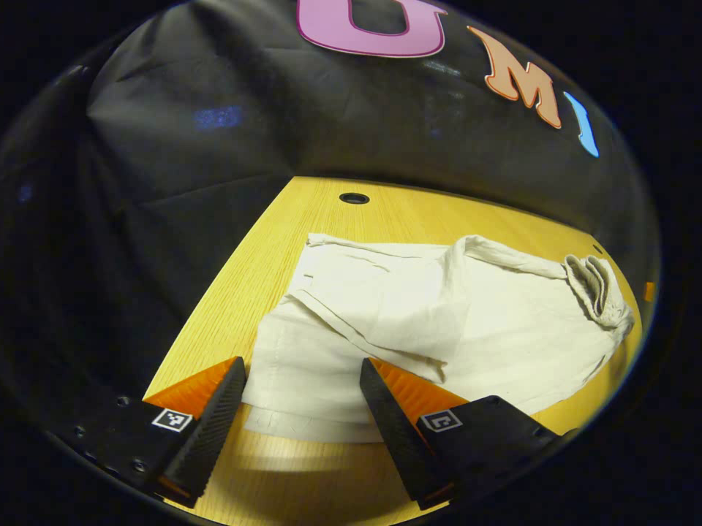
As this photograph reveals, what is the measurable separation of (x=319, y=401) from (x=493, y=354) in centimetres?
13.7

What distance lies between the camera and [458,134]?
38.9 centimetres

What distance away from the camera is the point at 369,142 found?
16.39 inches

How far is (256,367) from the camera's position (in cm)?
12.8

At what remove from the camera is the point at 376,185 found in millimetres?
485

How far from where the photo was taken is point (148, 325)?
1.341 feet

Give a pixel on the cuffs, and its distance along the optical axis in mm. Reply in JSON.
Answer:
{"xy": [308, 409], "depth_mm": 111}

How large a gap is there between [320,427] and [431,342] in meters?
0.097

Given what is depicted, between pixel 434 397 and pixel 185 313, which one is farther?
pixel 185 313

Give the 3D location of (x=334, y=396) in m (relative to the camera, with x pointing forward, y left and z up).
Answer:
(0.121, 0.006, -0.092)

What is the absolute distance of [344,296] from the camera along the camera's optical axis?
0.603ft

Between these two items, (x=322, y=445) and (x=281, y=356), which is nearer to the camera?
(x=322, y=445)

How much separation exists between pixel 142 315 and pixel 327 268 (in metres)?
0.541

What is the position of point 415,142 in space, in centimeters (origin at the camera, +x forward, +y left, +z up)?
(41.4, -14.6, 27.8)

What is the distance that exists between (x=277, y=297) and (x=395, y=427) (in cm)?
15.0

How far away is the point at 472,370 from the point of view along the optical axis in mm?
138

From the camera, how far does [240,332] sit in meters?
0.155

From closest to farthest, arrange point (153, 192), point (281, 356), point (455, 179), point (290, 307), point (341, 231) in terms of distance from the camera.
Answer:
1. point (281, 356)
2. point (290, 307)
3. point (341, 231)
4. point (153, 192)
5. point (455, 179)
